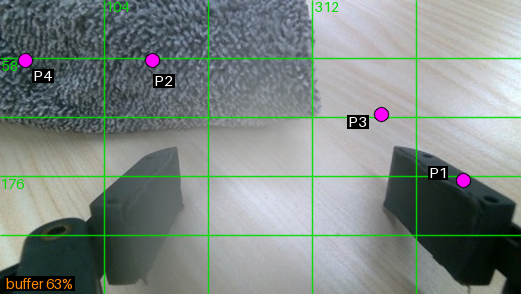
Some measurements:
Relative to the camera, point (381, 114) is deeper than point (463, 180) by 0.055 m.
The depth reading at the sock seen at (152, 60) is 0.085 m.
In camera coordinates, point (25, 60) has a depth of 0.090 m.
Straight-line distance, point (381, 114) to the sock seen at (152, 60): 0.097 m.
